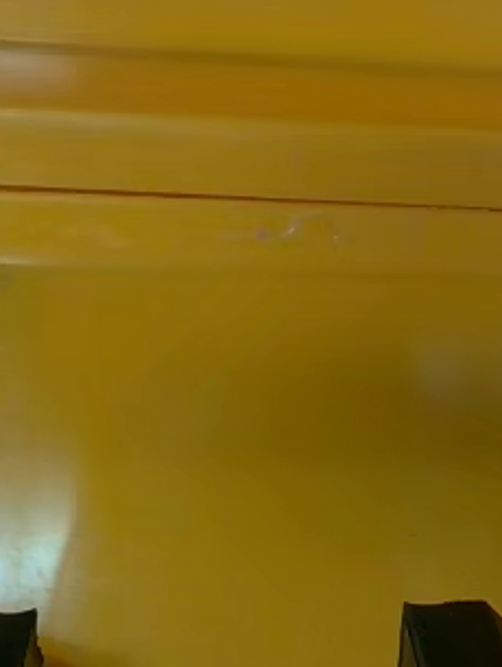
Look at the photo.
From this vantage point, how far off is pixel (x=228, y=219)?

16.3 cm

From this vantage point, how far off is pixel (x=46, y=336)?

23.8 cm

From this vantage point, how far off is pixel (x=452, y=552)?

27.9 cm

From this vantage point, how far off is pixel (x=487, y=290)?

24.2 cm

From this vantage point, how far off is pixel (x=411, y=546)?

27.6 cm

From this vantage point, how far off is pixel (x=291, y=195)?

16.2 cm

What's the distance to pixel (x=365, y=301) from the camera position?

24.1 cm

